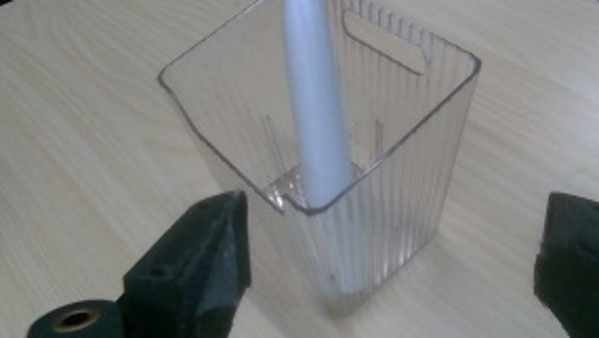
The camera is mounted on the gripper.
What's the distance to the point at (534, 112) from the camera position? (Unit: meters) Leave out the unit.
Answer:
0.304
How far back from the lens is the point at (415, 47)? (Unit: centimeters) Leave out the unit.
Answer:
21.0
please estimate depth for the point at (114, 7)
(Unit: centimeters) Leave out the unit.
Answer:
47.3
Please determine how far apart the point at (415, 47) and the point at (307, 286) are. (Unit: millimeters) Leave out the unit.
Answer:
131
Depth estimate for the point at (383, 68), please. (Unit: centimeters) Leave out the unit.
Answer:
21.8
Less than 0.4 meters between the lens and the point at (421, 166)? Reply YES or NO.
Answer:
YES
